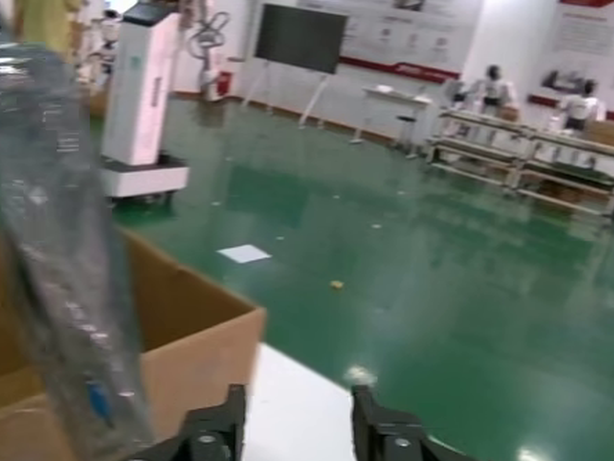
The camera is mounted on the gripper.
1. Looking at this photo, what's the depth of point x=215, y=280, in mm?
about 2597 millimeters
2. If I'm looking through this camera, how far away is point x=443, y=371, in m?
about 2.304 meters
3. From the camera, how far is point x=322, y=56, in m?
about 6.510 meters
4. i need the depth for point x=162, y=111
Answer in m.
about 3.190 meters
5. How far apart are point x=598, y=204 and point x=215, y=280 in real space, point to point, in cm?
about 495.0 centimeters
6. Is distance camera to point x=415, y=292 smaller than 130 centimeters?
no
